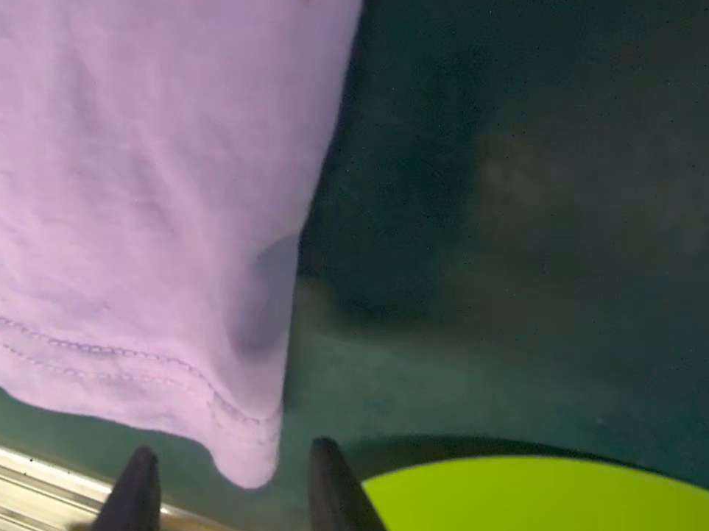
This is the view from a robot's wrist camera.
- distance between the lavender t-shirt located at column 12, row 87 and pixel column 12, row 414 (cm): 11.5
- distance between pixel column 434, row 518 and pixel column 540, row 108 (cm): 9.6
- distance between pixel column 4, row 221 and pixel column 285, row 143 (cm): 6.4
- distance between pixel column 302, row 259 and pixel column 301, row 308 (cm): 1.2
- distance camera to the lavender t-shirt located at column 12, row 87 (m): 0.074
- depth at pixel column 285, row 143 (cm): 8.4
